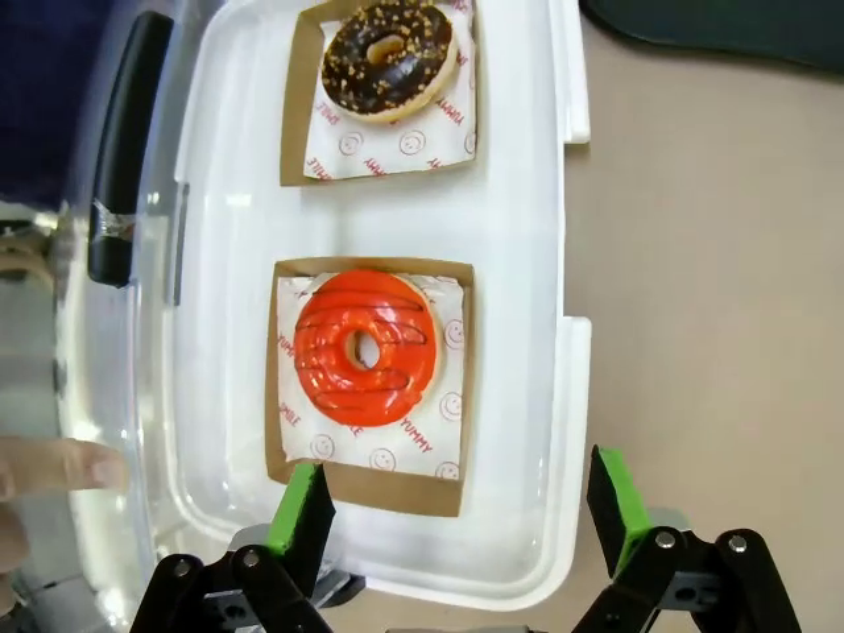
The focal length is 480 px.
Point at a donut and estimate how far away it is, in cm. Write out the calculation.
Pixel: (376, 303)
Endpoints: (365, 271), (365, 426)
Apparent size = 426 - 271 = 155 px
Real size ~ 9.0 cm
Distance from the camera = focal length * real size / apparent size = 480 * 9.0 / 155 = 27.9 cm
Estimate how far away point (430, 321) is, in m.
0.265
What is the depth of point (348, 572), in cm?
28.3
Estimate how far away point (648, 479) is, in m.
0.255
